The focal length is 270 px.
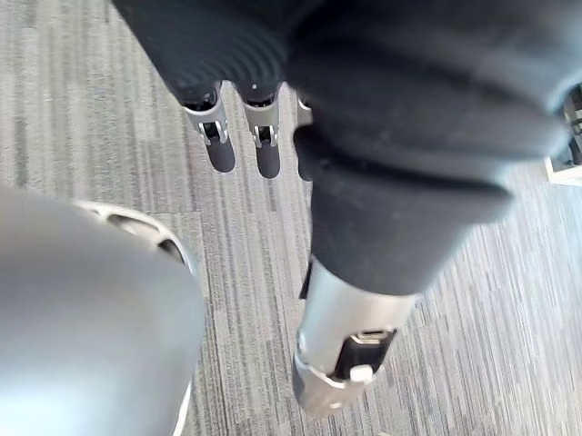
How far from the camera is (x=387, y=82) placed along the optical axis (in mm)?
43

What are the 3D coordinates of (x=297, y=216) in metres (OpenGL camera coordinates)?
(-0.004, 0.025, -0.761)

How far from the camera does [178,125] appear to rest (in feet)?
1.965

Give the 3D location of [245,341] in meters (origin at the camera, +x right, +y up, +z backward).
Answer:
(-0.121, -0.257, -0.614)

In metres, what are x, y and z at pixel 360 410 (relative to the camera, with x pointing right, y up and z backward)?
(0.176, -0.531, -0.795)

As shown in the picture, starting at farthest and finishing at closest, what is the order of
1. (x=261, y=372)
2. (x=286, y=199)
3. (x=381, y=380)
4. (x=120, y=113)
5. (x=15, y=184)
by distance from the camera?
(x=381, y=380) → (x=286, y=199) → (x=261, y=372) → (x=120, y=113) → (x=15, y=184)

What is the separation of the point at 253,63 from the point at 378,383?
993 mm

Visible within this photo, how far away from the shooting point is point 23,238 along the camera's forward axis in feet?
0.358

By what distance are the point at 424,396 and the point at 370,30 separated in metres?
1.229

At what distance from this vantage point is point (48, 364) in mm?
97

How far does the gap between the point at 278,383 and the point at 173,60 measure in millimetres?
714

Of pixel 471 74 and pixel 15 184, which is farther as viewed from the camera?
pixel 15 184

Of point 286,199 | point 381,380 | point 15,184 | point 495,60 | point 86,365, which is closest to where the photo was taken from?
point 495,60

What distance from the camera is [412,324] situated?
1.016 m

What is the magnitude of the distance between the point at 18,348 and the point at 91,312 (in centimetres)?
2.5

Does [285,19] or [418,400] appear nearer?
[285,19]

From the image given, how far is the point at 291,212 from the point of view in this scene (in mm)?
749

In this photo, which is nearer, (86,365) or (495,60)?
(495,60)

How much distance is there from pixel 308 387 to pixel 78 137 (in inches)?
22.95

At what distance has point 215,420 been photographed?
1.811 ft

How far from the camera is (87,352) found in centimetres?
10.9

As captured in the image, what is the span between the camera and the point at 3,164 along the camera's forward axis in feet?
1.389

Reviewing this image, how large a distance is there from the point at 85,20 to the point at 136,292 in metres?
0.652
